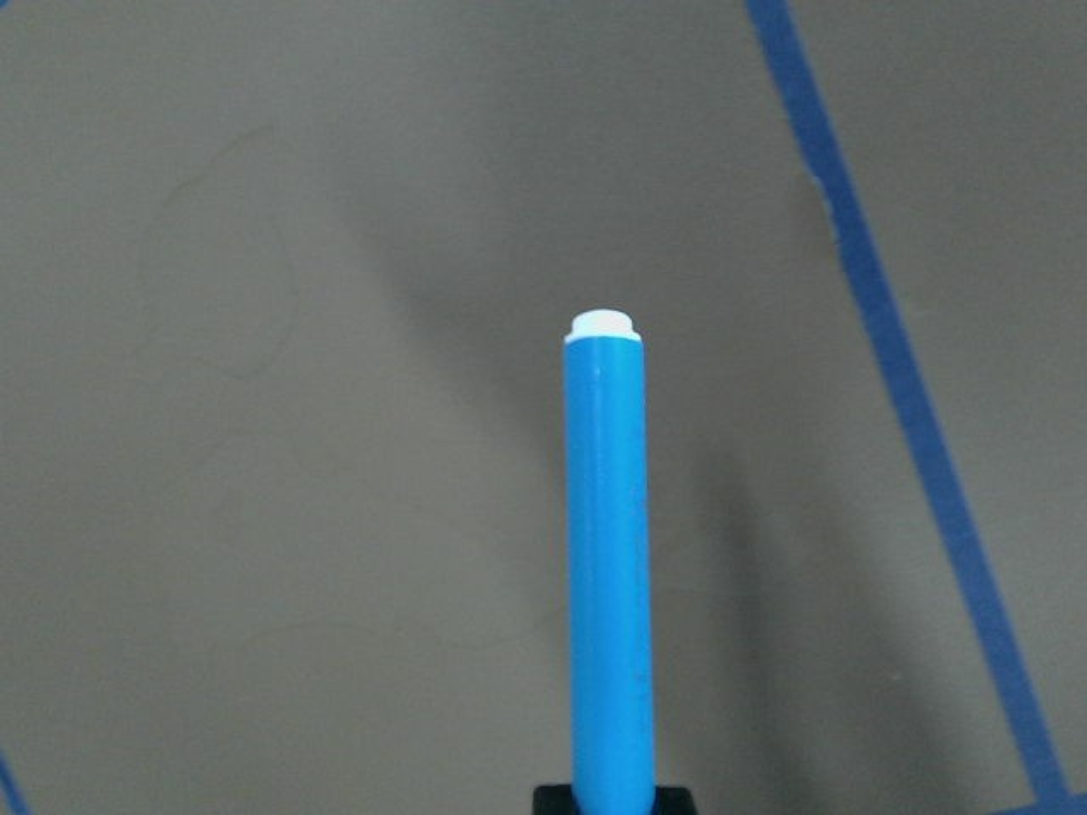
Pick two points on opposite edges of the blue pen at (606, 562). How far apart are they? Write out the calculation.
Physical span: about 1.3 cm
Opposite edges: (570, 563), (648, 561)
Span in the image = sqrt((648 - 570)^2 + (563 - 561)^2) = 78 px
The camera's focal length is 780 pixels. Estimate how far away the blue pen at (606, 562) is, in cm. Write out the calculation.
Depth = focal length * physical span / span in the image = 780 * 1.3 / 78 = 13.0 cm
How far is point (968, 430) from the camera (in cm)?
23.2
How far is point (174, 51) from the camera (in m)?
0.261
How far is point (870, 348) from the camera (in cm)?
23.2
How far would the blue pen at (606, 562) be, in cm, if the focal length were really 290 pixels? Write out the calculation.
Depth = focal length * physical span / span in the image = 290 * 1.3 / 78 = 4.8 cm
